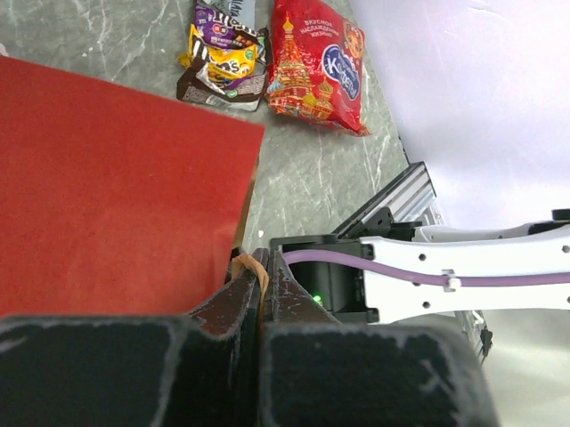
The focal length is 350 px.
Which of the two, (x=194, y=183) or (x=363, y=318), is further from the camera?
(x=363, y=318)

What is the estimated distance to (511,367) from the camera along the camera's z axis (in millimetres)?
987

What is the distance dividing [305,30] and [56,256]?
0.491 m

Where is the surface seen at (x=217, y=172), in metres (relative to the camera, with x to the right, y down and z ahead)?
(-0.033, -0.022, 0.175)

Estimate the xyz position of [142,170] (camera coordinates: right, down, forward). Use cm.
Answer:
(-7.2, -2.3, 17.6)

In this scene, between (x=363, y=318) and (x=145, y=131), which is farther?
(x=363, y=318)

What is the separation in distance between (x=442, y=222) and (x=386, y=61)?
1.302ft

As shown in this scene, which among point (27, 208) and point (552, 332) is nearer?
point (27, 208)

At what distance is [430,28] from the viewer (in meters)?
0.659

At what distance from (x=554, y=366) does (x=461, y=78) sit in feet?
2.602

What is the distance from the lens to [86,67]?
1.252 feet

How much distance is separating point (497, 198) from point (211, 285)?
76.0 centimetres

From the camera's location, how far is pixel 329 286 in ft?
0.836

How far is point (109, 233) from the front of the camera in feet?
0.542

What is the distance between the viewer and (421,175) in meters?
0.800

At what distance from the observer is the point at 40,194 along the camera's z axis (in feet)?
0.561

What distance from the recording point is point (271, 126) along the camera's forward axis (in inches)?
21.13
